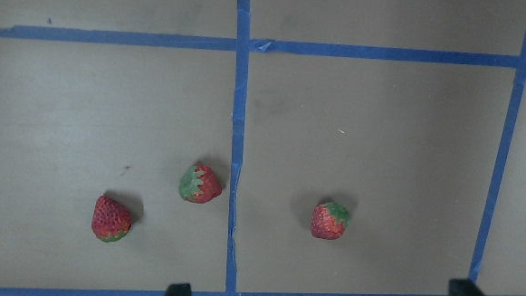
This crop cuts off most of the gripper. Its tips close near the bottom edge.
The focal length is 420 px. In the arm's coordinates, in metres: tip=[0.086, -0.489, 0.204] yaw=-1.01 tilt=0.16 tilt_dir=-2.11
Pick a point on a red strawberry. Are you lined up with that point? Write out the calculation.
Red strawberry: at (112, 217)
Where the gripper would land: (284, 149)
Error right in the image ≈ -0.144 m
Error up in the image ≈ -0.047 m
Image right, in the arm's axes = (cos(yaw), sin(yaw)) = (cos(-1.01), sin(-1.01)) = (0.532, -0.847)
Image up, in the arm's axes = (-sin(yaw), cos(yaw)) = (0.847, 0.532)
Move = error right × image right + error up × image up = -0.144 × (0.532, -0.847) + (-0.047) × (0.847, 0.532) = (-0.116, 0.097) m
Goal = tip + move = (0.086, -0.489) + (-0.116, 0.097) = (-0.030, -0.392) m
Distance to move = √((-0.116)² + 0.097²) = 0.151 m
Lined up (within 0.02 m)? 0.151 ≥ 0.02, so no
